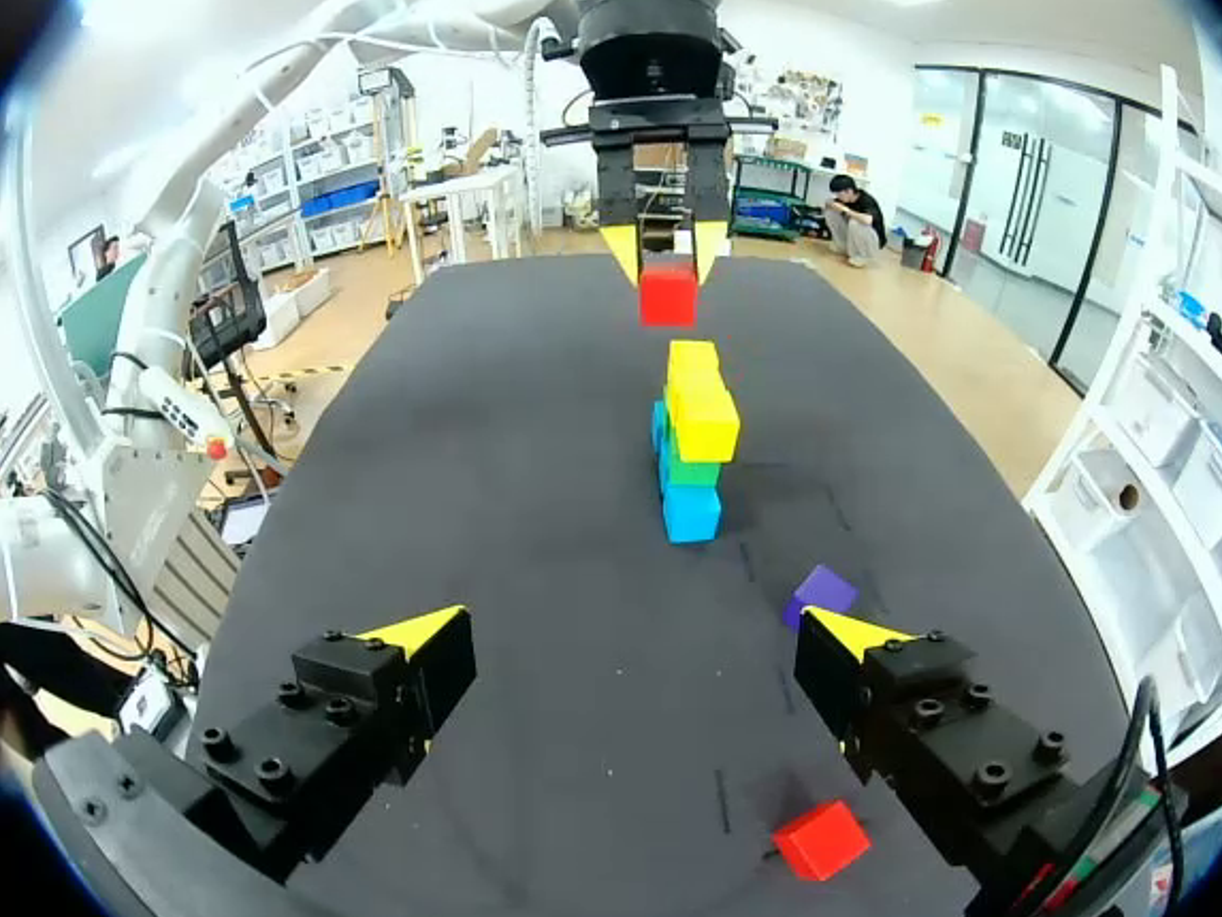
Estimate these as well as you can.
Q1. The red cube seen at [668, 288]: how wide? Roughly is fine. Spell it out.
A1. three centimetres

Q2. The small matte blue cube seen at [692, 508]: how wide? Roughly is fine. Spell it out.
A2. three centimetres

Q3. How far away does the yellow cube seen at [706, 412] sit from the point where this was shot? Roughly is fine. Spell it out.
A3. twenty-five centimetres

